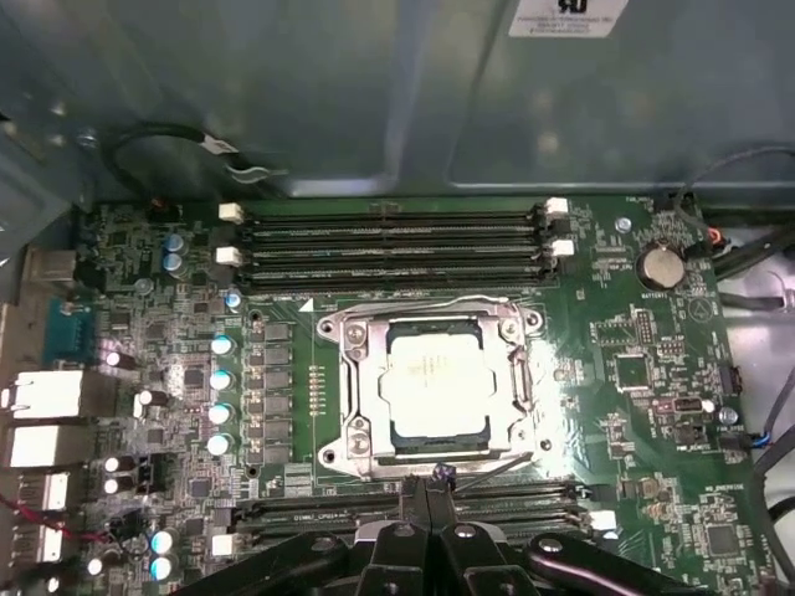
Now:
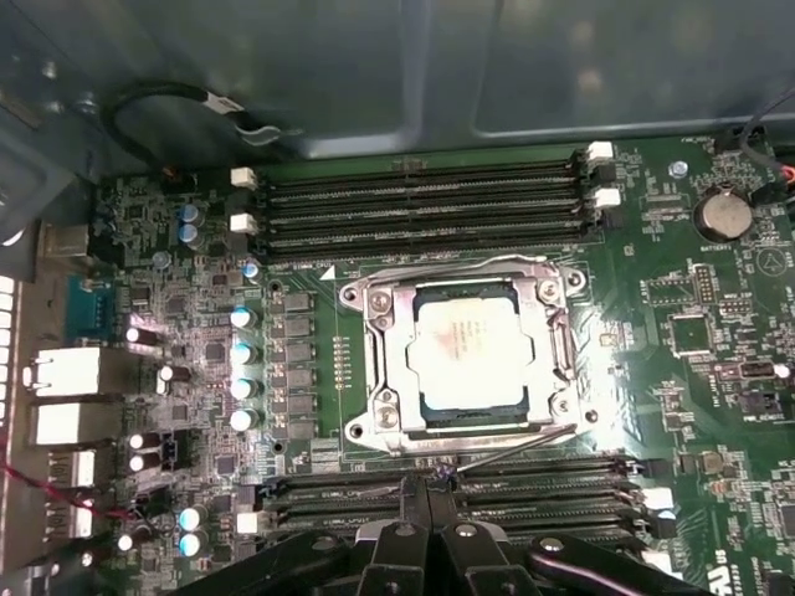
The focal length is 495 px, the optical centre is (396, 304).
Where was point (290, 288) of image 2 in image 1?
[269, 318]
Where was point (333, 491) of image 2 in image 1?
[305, 514]
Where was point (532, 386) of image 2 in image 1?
[493, 416]
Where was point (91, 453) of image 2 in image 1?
[64, 476]
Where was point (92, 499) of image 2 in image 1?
[63, 522]
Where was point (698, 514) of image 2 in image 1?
[637, 535]
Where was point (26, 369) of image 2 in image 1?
[5, 391]
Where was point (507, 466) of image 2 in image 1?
[469, 490]
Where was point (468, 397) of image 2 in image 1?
[435, 426]
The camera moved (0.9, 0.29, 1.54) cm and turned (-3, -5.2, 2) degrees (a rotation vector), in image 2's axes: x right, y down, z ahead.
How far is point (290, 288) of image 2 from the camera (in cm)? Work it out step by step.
Same point in image 1: (269, 318)
Lens distortion: small
Without the rotation = (269, 318) rotated by (3, 5.2, -2) degrees = (316, 296)
Shift in x = 316 - 290 = 26 px
Pixels from centre = 316 - 396 = -80 px
Depth = (focal length × move right - pixels from centre × move ahead) / shift = (495 × 0.9 - (-80) × 1.54) / 26 = (445.5 - (-123.2)) / 26 = 568.7 / 26 = 21.9 cm
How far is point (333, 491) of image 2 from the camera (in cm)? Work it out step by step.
Same point in image 1: (305, 514)
Lens distortion: small
Without the rotation = (305, 514) rotated by (3, 5.2, -2) degrees = (359, 484)
Shift in x = 359 - 333 = 26 px
Pixels from centre = 359 - 396 = -37 px
Depth = (focal length × move right - pixels from centre × move ahead) / shift = (495 × 0.9 - (-37) × 1.54) / 26 = (445.5 - (-56.98)) / 26 = 502.48 / 26 = 19.3 cm
